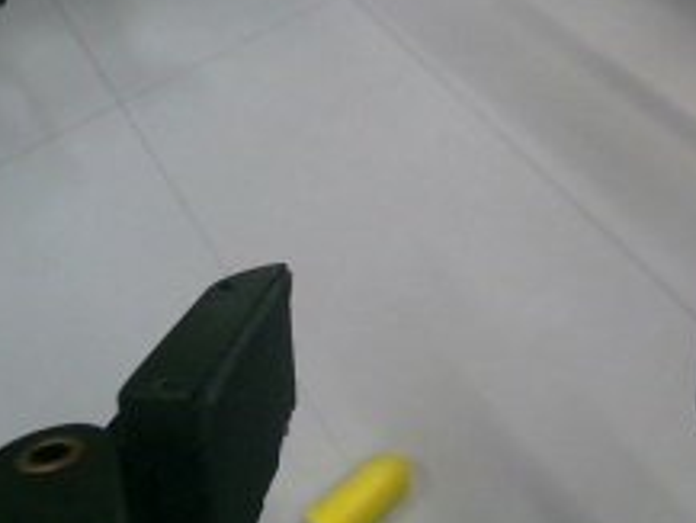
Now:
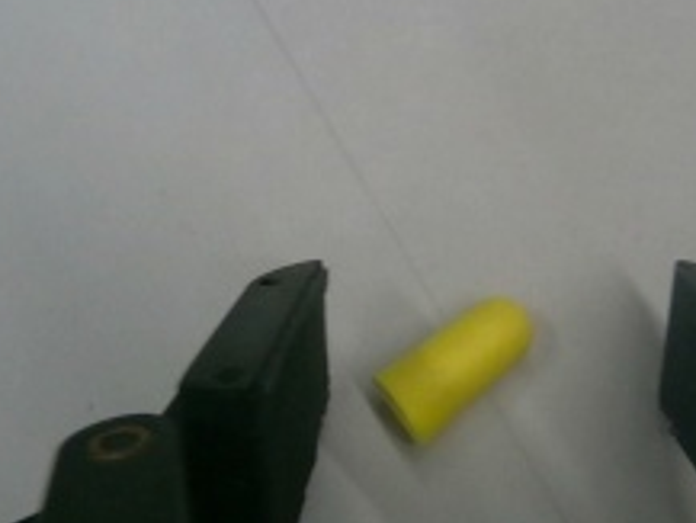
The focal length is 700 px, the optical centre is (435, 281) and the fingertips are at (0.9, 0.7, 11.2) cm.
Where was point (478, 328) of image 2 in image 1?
[372, 475]
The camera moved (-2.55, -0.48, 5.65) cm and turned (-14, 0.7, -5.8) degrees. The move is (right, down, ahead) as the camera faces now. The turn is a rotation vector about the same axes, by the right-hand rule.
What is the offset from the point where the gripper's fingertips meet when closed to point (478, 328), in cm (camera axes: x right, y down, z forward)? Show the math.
In image 1: (372, 475)
Lens distortion: small
With the camera's turn undone = (372, 475) rotated by (14, -0.7, 5.8) degrees = (356, 292)
Parallax in x = 356 − 478 = -122 px
Pixels from centre = 356 − 435 = -79 px
Depth = (focal length × move right − pixels from centre × move ahead) / parallax = (700 × (-2.55) − (-79) × 5.65) / (-122) = (-1785 − (-446.35)) / (-122) = -1338.65 / (-122) = 11.0 cm
Right of the camera = (x − centre x) × depth / focal length = (478 − 435) × 11.0 / 700 = 0.7 cm
Down from the camera = (y − centre y) × depth / focal length = (328 − 281) × 11.0 / 700 = 0.7 cm
From the fingertips = (right, down, depth) − fingertips = (0.7, 0.7, 11.0) − (0.9, 0.7, 11.2) = (-0.2, 0.0, -0.2) cm
Between the fingers? yes
